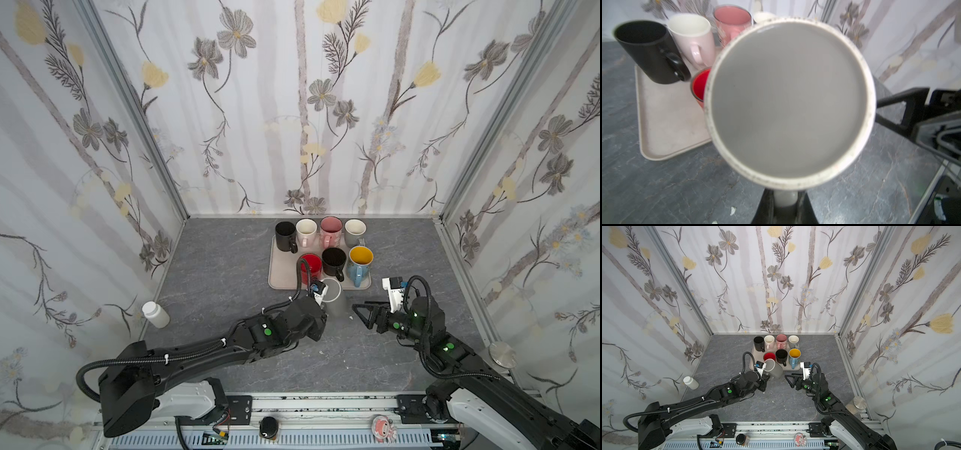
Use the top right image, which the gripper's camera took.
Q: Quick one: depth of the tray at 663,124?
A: Measured from the camera, the tray at 663,124 is 258 millimetres away.
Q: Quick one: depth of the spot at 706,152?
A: Measured from the camera, the spot at 706,152 is 252 millimetres away.
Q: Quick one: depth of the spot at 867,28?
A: Measured from the camera, the spot at 867,28 is 562 millimetres away.
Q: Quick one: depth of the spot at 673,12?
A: Measured from the camera, the spot at 673,12 is 394 millimetres away.
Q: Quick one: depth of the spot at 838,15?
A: Measured from the camera, the spot at 838,15 is 648 millimetres away.
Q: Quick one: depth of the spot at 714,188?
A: Measured from the camera, the spot at 714,188 is 226 millimetres away.
